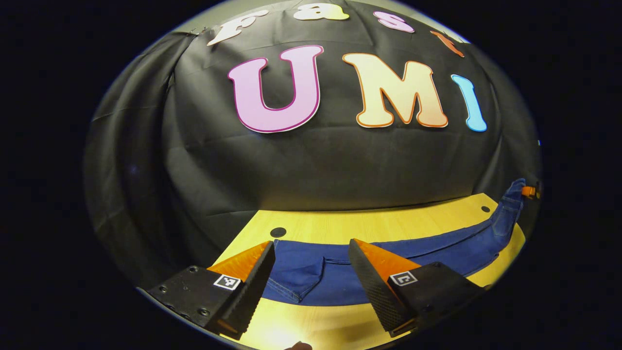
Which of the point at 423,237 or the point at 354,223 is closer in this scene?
the point at 423,237

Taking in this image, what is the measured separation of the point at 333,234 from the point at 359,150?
291 millimetres

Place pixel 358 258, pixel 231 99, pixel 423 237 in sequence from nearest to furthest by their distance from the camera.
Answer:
pixel 358 258
pixel 423 237
pixel 231 99

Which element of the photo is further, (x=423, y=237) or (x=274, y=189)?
(x=274, y=189)

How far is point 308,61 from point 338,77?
102mm

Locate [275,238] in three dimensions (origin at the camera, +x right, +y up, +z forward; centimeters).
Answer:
(-10.6, -21.2, 43.6)

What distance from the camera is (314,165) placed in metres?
0.461

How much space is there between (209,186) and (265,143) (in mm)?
334

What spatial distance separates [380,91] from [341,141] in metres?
0.215

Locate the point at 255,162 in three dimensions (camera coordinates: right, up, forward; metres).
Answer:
(-0.179, 0.057, 0.480)

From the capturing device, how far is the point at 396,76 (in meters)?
0.322

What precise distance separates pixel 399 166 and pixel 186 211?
918 mm

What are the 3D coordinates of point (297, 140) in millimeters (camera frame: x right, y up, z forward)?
(-38, 121, 431)

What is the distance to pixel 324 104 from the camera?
1.245ft

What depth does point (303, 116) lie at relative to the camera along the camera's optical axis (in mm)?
397

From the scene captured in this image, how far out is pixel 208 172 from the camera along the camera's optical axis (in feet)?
1.688

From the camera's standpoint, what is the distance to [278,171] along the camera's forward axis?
48.6 cm

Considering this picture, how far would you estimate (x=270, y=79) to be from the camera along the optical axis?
14.27 inches

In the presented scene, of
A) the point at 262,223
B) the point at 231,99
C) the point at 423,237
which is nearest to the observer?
the point at 423,237

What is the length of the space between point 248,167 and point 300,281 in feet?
1.354

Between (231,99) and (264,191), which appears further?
(264,191)

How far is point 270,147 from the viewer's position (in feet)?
1.479

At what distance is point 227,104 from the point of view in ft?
1.335
